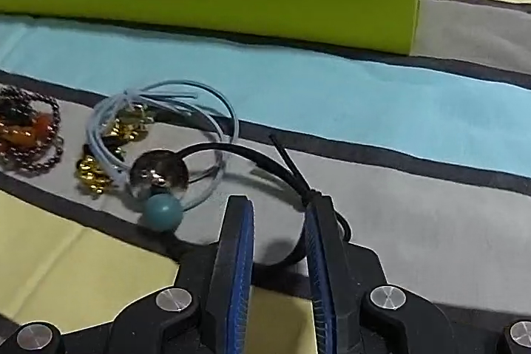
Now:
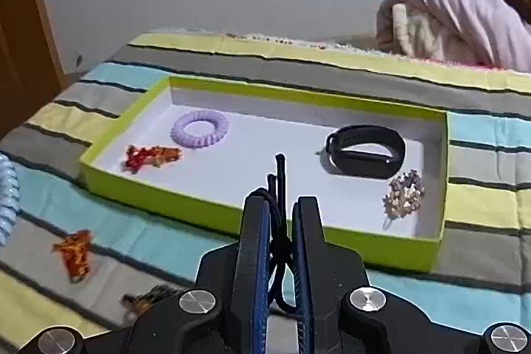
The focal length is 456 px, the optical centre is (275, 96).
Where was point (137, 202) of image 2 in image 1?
[23, 6]
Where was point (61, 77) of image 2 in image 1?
out of view
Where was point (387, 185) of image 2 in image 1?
out of view
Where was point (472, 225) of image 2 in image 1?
out of view
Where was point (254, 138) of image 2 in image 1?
out of view
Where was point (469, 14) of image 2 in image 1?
out of view
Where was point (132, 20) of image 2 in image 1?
out of view
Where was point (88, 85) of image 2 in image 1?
out of view
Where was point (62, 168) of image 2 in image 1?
out of view
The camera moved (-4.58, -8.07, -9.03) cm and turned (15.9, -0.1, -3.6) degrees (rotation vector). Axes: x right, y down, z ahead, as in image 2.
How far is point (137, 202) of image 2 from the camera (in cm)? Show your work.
Same point in image 1: (23, 6)
Lens distortion: too large to triangulate
Depth ≈ 34.0 cm
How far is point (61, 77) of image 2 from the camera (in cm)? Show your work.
Same point in image 1: out of view, so can't triangulate
Depth ≈ 116.5 cm
